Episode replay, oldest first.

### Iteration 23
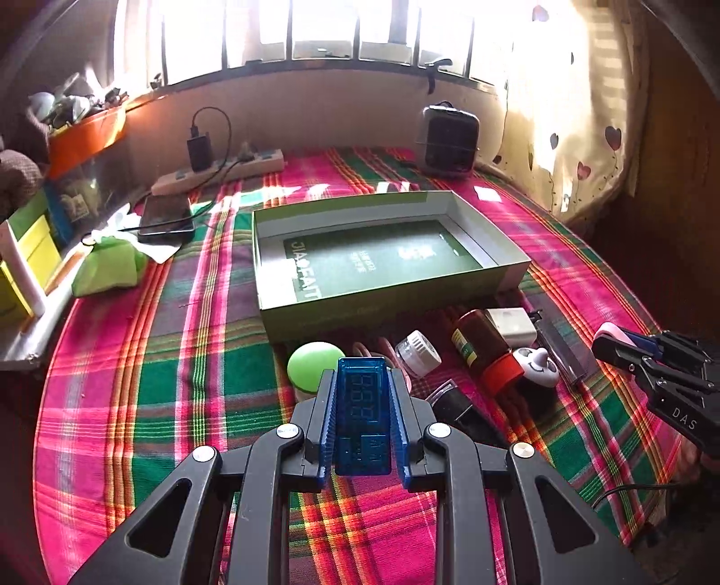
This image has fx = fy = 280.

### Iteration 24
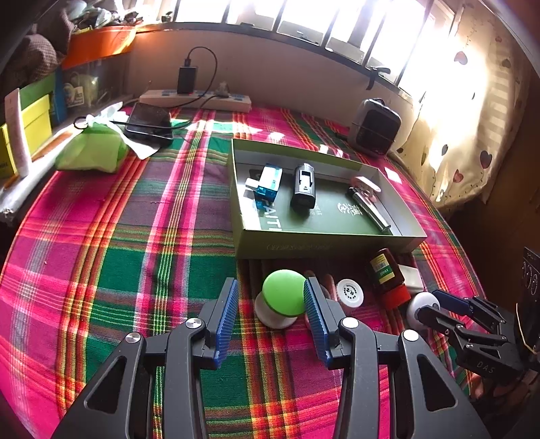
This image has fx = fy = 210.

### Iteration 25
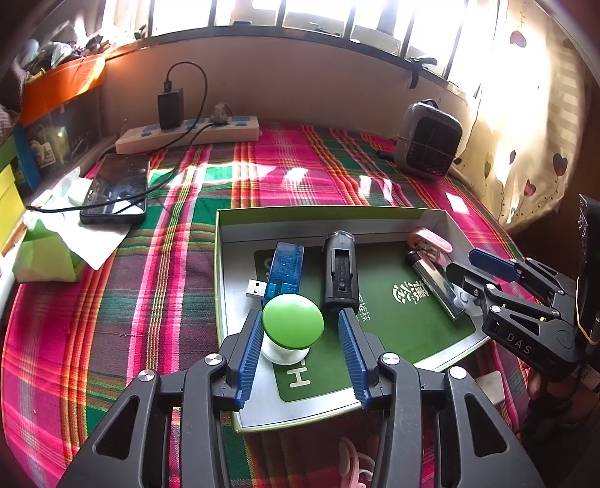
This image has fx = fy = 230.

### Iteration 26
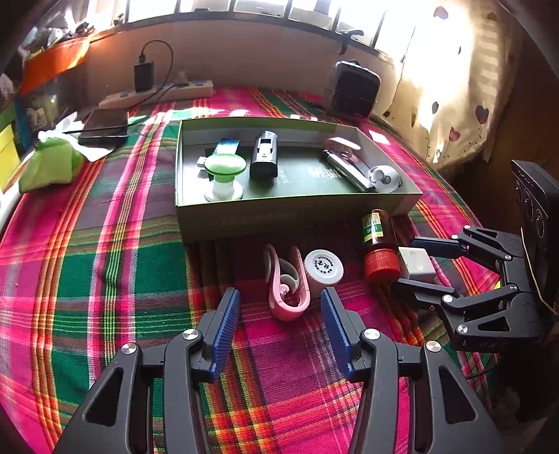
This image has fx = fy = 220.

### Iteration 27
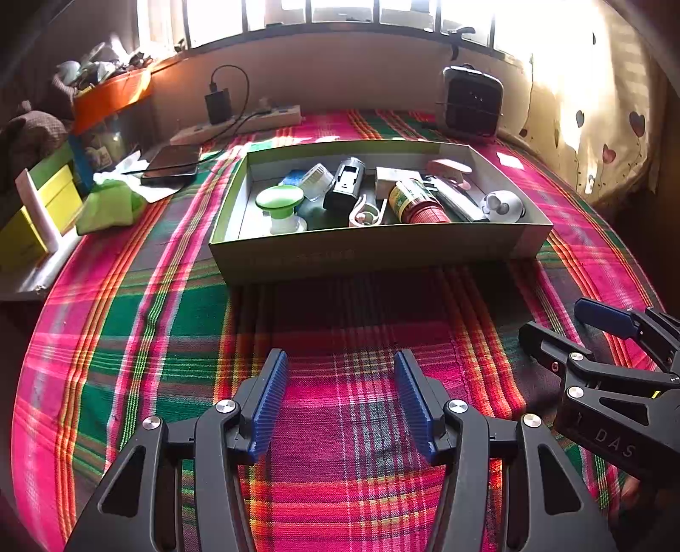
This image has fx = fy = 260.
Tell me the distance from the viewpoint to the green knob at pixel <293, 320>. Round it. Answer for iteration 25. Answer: about 12 cm
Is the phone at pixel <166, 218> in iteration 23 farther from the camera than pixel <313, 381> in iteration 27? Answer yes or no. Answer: yes
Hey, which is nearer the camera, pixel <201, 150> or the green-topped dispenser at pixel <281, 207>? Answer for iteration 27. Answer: the green-topped dispenser at pixel <281, 207>
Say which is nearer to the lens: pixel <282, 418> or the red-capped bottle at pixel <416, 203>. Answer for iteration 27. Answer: pixel <282, 418>
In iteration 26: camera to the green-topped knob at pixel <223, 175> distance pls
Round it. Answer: about 15 cm
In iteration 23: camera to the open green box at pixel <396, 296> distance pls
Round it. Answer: about 20 cm
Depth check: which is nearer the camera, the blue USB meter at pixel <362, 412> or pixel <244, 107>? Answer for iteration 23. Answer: the blue USB meter at pixel <362, 412>
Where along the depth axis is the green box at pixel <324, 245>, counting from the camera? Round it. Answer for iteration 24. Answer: about 17 cm
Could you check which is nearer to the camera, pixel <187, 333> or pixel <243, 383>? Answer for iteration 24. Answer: pixel <187, 333>
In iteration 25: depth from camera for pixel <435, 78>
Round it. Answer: about 37 cm
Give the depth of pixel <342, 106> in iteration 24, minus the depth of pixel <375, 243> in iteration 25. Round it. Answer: 31 cm
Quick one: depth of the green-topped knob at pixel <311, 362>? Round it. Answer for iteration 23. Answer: about 15 cm
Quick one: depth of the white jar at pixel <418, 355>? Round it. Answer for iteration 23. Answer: about 16 cm
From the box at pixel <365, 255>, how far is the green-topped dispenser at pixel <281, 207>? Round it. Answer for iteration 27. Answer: about 6 cm
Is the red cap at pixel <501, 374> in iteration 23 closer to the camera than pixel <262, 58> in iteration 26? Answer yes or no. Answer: yes
